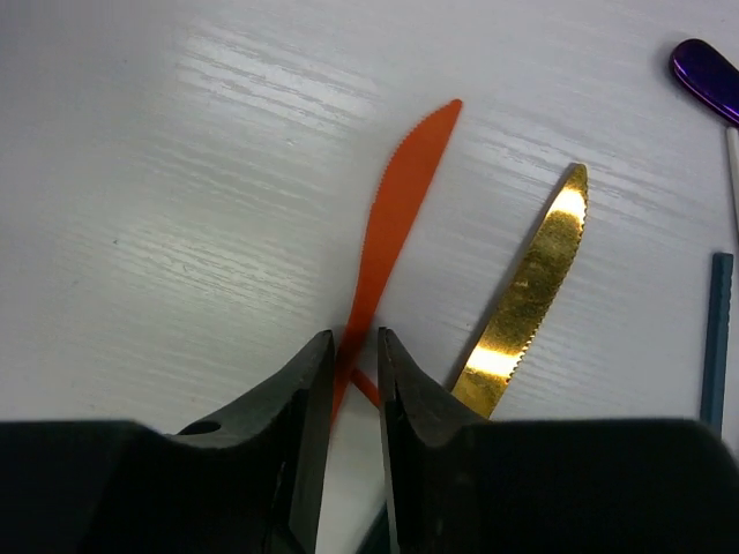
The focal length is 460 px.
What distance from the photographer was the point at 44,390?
6.46 inches

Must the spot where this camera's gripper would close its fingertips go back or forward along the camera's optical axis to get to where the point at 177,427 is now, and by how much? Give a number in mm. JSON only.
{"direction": "forward", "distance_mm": 19}

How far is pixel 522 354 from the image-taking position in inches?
5.94

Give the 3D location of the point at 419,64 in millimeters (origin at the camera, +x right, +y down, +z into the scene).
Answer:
(14, -63, 132)

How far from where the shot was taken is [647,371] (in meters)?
0.16

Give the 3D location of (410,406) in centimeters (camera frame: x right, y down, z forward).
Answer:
(0.7, 2.3, 8.4)

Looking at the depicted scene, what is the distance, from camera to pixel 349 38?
0.427 feet

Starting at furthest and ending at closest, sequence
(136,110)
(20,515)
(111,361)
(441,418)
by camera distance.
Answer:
(111,361) → (136,110) → (441,418) → (20,515)

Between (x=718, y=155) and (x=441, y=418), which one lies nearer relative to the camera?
(x=441, y=418)

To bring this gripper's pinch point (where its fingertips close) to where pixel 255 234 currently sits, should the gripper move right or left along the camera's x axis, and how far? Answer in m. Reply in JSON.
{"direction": "left", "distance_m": 0.032}

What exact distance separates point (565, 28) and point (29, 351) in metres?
0.20

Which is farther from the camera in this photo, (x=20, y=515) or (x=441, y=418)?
(x=441, y=418)

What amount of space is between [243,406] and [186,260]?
8.0 centimetres

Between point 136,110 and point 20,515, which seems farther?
point 136,110

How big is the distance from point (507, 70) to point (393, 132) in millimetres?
37

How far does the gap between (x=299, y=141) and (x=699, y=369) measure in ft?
0.51

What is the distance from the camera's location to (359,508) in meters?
0.18

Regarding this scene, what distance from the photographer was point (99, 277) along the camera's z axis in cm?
15.1

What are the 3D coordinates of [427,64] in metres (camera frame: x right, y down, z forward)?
(0.016, -0.063, 0.132)

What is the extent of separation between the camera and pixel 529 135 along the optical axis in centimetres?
13.7

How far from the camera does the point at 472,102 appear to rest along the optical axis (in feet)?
0.44

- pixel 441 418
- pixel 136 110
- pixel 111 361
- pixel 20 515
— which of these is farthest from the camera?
pixel 111 361

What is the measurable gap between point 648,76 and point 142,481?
6.17 inches

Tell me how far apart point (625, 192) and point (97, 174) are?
6.50 inches

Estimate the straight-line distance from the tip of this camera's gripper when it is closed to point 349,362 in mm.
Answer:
13

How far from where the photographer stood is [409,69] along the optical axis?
13.2 cm

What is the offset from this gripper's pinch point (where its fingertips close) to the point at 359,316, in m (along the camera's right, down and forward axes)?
(0.001, -0.007, 0.004)
